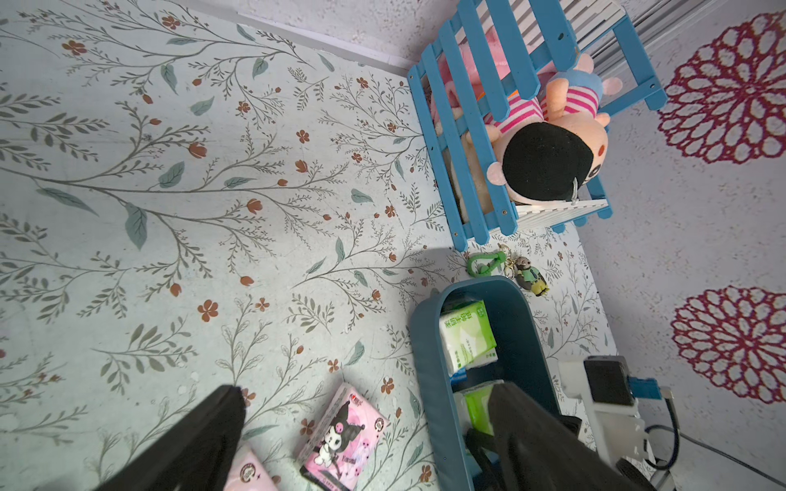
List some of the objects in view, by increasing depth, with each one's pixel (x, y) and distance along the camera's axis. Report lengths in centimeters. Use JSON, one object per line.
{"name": "pink tissue pack", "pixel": [334, 458], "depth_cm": 23.8}
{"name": "green tissue pack", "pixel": [466, 333], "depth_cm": 30.5}
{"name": "blue wooden crate", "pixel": [532, 35], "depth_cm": 31.6}
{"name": "plush doll", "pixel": [547, 162], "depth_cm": 33.1}
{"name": "blue plastic bin", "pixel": [521, 361], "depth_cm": 37.2}
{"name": "plush doll", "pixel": [496, 49], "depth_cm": 37.5}
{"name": "green keychain", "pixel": [498, 259], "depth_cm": 45.8}
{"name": "small toy figurine", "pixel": [527, 276], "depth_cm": 46.4}

